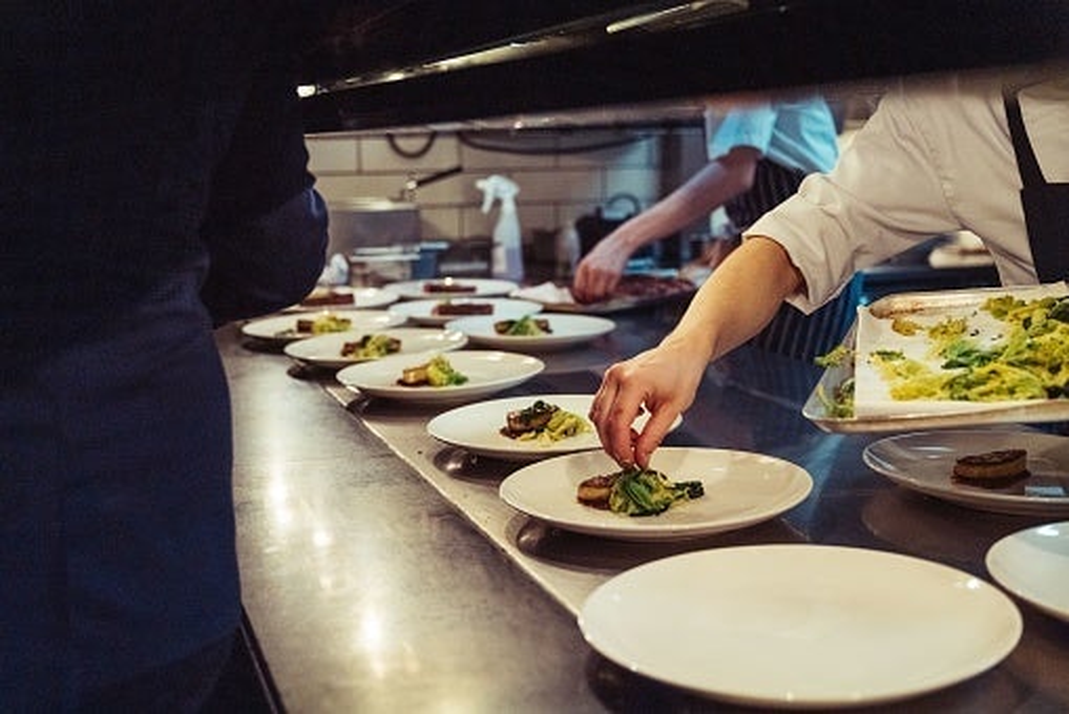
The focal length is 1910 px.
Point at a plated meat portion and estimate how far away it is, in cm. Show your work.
Pixel: (992, 467)
Endpoints: (954, 469), (1028, 465)
Span in the image = sqrt((1028 - 954)^2 + (469 - 465)^2) = 74 px
Physical span ≈ 6.7 cm
Distance from the camera = focal length * physical span / span in the image = 1910 * 6.7 / 74 = 172.9 cm
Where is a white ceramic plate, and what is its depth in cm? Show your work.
Pixel: (689, 519)
Endpoints: (502, 496), (811, 488)
Span in the image = sqrt((811 - 502)^2 + (496 - 488)^2) = 309 px
Physical span ≈ 28.6 cm
Distance from the camera = focal length * physical span / span in the image = 1910 * 28.6 / 309 = 176.8 cm
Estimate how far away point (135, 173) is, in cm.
153.8
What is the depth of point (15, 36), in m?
1.469
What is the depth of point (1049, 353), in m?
1.640
